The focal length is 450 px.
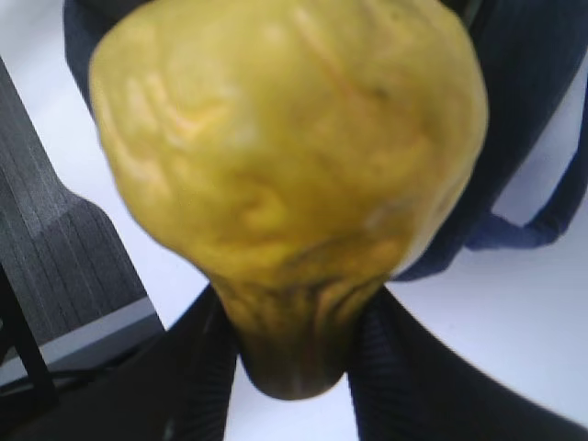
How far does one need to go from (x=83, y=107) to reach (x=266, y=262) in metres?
0.384

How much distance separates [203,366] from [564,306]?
0.861 ft

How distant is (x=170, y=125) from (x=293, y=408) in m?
0.283

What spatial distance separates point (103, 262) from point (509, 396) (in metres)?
1.300

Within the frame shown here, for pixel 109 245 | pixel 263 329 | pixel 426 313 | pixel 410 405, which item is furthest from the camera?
pixel 109 245

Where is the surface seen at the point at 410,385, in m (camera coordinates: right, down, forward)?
(0.017, 0.028, 0.069)

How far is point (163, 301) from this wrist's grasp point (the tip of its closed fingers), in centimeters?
25.4

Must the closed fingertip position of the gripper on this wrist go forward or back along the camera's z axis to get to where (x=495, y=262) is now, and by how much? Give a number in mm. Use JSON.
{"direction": "forward", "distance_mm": 163}

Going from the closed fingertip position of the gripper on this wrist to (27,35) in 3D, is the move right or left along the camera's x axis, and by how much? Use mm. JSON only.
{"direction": "left", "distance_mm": 251}

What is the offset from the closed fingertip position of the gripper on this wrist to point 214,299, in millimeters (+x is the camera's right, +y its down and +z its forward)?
(-17, -5, -23)

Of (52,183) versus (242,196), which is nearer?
(242,196)

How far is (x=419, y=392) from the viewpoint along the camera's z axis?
0.067 metres

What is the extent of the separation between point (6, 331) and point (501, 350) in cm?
45.8

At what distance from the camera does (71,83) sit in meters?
0.405

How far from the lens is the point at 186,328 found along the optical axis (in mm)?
87

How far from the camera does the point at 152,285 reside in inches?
13.94

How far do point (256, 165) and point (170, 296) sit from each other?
307 mm

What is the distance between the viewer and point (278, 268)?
0.243 ft

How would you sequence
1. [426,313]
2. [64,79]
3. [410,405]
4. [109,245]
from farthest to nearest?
[109,245], [64,79], [426,313], [410,405]

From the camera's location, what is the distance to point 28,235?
132.7 centimetres

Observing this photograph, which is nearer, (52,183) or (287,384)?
(287,384)

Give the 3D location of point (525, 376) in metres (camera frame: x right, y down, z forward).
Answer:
(0.136, 0.103, 0.270)

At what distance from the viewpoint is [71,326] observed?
123.4 centimetres

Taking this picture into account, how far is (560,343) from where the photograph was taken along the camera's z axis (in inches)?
10.53

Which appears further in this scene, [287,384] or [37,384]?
[37,384]

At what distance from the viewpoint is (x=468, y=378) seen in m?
0.071

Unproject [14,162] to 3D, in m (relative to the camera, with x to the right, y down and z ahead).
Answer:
(-0.854, -0.127, 1.378)
